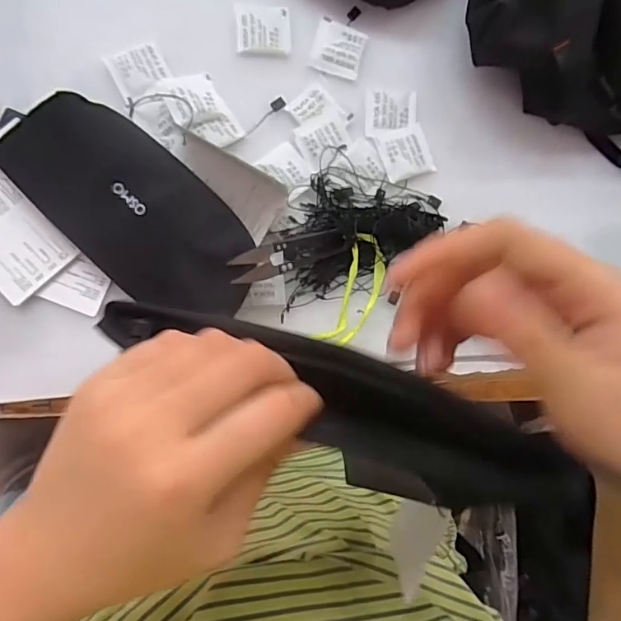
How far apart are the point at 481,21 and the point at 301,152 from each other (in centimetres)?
16.0

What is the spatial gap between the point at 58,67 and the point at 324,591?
39.2 centimetres

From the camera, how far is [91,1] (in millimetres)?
382

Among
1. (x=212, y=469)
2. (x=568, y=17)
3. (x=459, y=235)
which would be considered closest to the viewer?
(x=212, y=469)

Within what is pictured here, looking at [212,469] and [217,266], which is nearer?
[212,469]

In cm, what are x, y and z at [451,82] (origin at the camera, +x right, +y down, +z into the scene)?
(11.1, -17.9, 41.3)

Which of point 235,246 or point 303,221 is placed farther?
point 303,221

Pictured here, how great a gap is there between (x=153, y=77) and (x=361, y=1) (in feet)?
0.56

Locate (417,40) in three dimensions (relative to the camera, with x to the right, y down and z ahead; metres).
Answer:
(0.083, -0.210, 0.409)

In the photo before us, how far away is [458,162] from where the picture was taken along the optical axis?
420 millimetres

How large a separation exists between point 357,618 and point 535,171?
1.187 ft

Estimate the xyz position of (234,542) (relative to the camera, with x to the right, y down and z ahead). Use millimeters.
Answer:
(-29, 87, 185)

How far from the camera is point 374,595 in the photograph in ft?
0.88

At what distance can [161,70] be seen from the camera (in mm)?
380

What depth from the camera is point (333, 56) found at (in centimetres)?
39.8

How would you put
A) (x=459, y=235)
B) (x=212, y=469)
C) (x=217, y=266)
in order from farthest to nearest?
(x=217, y=266) > (x=459, y=235) > (x=212, y=469)

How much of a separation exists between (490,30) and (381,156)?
0.375 ft

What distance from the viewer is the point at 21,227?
1.139 feet

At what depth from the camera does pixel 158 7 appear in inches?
15.33

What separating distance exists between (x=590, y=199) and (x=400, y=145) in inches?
6.66

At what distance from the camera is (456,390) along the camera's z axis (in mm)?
187

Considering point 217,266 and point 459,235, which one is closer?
point 459,235

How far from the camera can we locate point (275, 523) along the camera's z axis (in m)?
0.31
